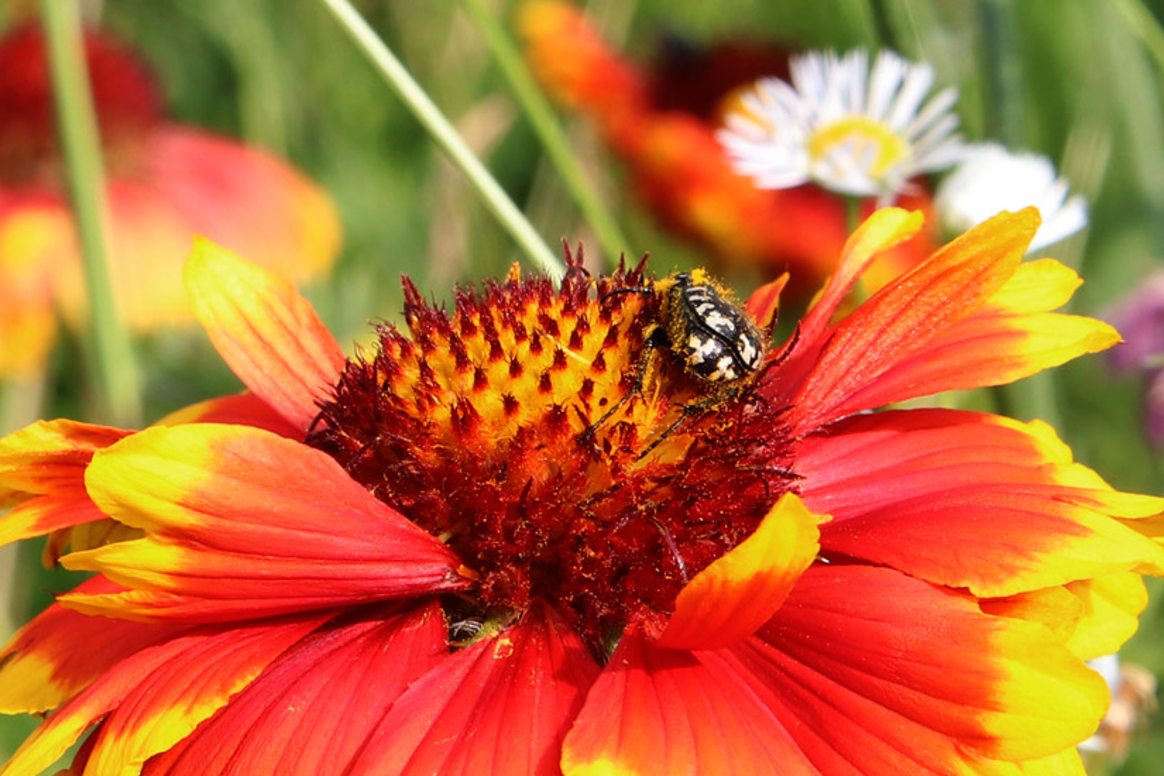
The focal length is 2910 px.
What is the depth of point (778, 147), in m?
0.223
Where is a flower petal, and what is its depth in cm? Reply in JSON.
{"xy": [982, 505], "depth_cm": 16.9}
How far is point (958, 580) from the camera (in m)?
0.164
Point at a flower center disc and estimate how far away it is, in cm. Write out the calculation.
Location: (558, 447)
Endpoints: (344, 377), (759, 518)
Apparent size = √((759 − 344)² + (518 − 377)²) = 438 px
Physical size ≈ 2.7 cm
Depth = focal length × physical size / apparent size = 2910 × 2.7 / 438 = 17.9 cm
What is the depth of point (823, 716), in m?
0.165
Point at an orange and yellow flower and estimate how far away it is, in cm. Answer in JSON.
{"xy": [576, 635], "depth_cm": 17.5}
